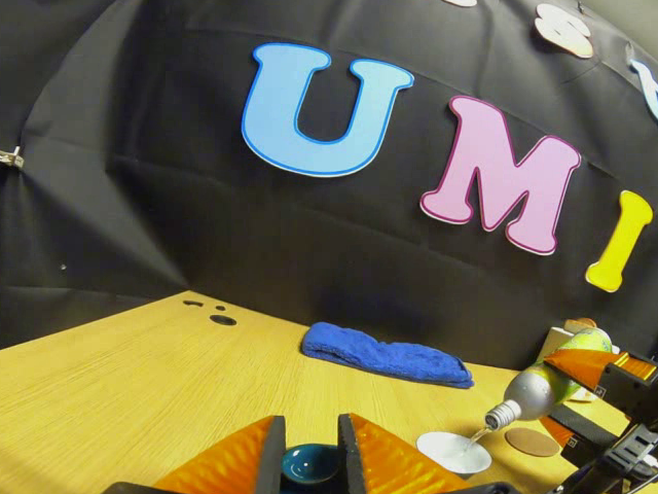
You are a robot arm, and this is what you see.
how far away is the spot at x=290, y=283 from the camera in this shot
74.6cm
What is the Euclidean distance between the spot at x=410, y=78 and the spot at x=290, y=283?
60.3cm
What's the camera depth reading for the spot at x=410, y=78?
64.9cm
How long would a straight line from the spot at x=207, y=390 to the spot at x=226, y=292 be?
44.2cm
